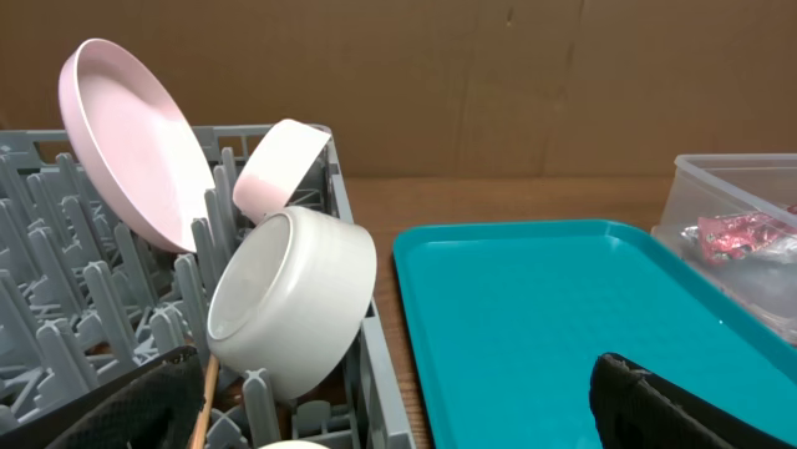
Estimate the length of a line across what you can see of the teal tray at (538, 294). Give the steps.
Real size ≈ 30.3 cm
Edge pixels: (411, 338), (768, 330)
Apparent size = √((768 - 411)² + (338 - 330)²) = 357 px
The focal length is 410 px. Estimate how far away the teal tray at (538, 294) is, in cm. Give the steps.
Distance from the camera = focal length × real size / apparent size = 410 × 30.3 / 357 = 34.8 cm
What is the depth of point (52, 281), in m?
0.30
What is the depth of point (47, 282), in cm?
32.8
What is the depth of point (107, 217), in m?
0.40
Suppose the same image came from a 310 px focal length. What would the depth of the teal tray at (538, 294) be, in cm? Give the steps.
Distance from the camera = focal length × real size / apparent size = 310 × 30.3 / 357 = 26.3 cm
